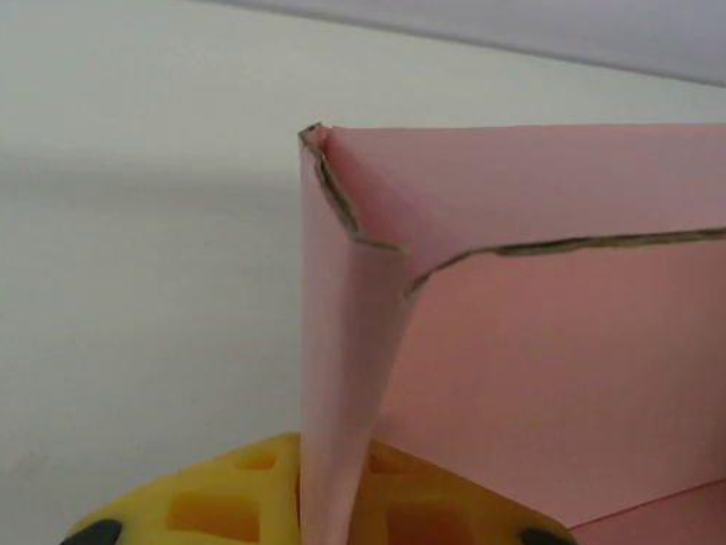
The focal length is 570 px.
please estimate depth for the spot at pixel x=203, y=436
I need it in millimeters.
271 millimeters.
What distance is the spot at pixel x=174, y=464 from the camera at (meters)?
0.260 meters.
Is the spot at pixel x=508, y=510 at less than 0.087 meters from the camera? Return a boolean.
True
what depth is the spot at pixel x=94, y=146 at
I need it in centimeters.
35.2 centimeters.
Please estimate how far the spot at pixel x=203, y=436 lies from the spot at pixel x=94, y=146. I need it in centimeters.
20.2 centimeters.
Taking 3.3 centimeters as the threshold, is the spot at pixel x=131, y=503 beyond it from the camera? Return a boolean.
True
